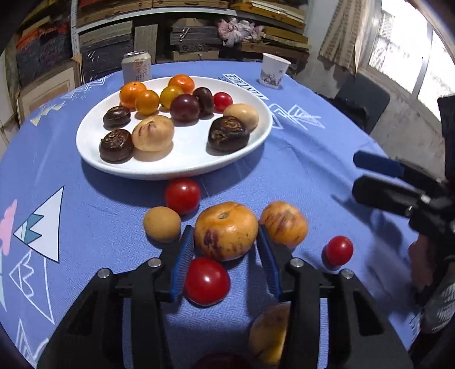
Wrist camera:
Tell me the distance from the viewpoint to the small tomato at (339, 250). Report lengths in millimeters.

119 millimeters

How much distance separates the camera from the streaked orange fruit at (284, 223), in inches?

4.7 inches

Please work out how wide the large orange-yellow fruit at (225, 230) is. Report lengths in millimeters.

41 millimeters

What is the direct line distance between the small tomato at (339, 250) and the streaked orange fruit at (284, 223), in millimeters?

62 millimeters

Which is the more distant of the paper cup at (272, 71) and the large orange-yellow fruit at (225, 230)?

the paper cup

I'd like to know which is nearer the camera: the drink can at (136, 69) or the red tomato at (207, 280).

the red tomato

